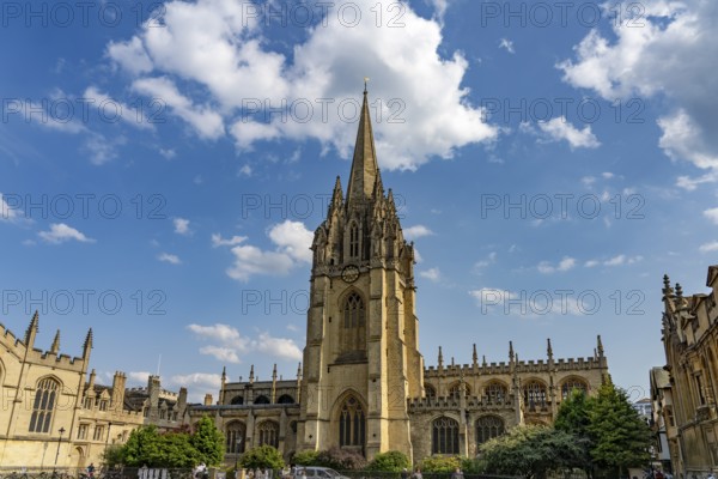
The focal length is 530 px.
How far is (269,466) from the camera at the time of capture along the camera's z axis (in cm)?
3922

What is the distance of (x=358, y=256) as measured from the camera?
53938 millimetres

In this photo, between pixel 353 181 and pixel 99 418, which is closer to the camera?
pixel 99 418

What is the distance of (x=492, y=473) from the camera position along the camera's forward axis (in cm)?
3100

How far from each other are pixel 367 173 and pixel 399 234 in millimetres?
8363

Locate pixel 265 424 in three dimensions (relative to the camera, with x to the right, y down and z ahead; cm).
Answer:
(-949, 1868, 5341)

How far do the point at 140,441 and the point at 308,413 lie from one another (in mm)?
14170

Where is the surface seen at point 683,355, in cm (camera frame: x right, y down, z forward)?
(1612, 573, 2622)

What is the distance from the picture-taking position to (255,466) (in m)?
39.5

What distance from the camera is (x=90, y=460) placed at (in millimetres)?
45406

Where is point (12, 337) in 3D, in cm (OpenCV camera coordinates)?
(-2579, 726, 3934)

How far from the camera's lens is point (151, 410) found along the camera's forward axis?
56.9 m

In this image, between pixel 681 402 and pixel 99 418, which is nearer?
pixel 681 402

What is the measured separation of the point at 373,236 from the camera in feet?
171

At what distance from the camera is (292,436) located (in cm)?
5156

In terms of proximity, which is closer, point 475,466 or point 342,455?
point 475,466

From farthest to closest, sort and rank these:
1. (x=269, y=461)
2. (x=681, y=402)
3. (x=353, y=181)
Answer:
(x=353, y=181) > (x=269, y=461) > (x=681, y=402)

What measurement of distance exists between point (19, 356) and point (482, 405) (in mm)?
36483

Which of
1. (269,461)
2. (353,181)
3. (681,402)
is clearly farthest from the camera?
(353,181)

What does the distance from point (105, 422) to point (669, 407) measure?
45.9 m

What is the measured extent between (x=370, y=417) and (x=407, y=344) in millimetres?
9897

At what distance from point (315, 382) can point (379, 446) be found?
27.9ft

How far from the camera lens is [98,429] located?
155 feet
